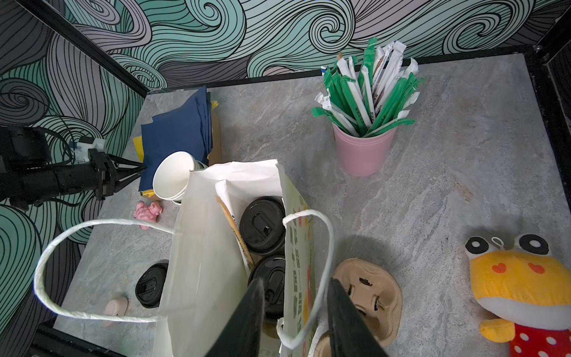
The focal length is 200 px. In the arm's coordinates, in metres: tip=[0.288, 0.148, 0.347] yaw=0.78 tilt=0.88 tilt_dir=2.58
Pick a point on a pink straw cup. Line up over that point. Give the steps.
Pink straw cup: pixel (363, 151)
Where the gripper would land: (333, 270)
Gap right in the picture ≈ 0.068 m
Gap up in the picture ≈ 0.176 m
Picture right, in the arm's axes = (cos(yaw), sin(yaw)) = (cos(0.78), sin(0.78)) = (0.711, 0.703)
Picture up, in the arm's axes = (-sin(yaw), cos(yaw)) = (-0.703, 0.711)
Move = gap right * picture right + gap up * picture up = 0.068 * (0.711, 0.703) + 0.176 * (-0.703, 0.711) = (-0.075, 0.173) m
Goal = tip + move = (0.288, 0.148) + (-0.075, 0.173) = (0.213, 0.321) m
Distance to move = sqrt((-0.075)^2 + 0.173^2) = 0.189 m
Lined up already (within 0.02 m)? 0.189 >= 0.02, so no
